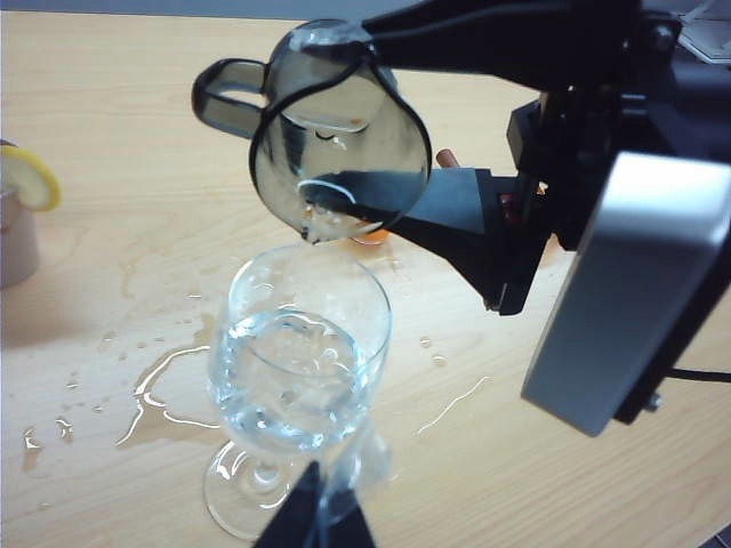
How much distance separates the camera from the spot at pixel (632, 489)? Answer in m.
Somewhere near 0.414 m.
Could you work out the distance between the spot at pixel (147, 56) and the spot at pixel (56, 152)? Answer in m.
That's roughly 0.204 m.
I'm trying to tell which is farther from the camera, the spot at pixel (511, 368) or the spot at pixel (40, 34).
I think the spot at pixel (40, 34).
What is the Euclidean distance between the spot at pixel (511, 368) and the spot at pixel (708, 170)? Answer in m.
I'd say 0.381 m.
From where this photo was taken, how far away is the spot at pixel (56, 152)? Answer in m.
The camera is 0.490 m from the spot at pixel (56, 152).
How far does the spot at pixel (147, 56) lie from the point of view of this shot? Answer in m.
Estimated at 0.627 m.
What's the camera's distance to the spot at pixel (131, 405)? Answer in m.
Close to 0.357 m.
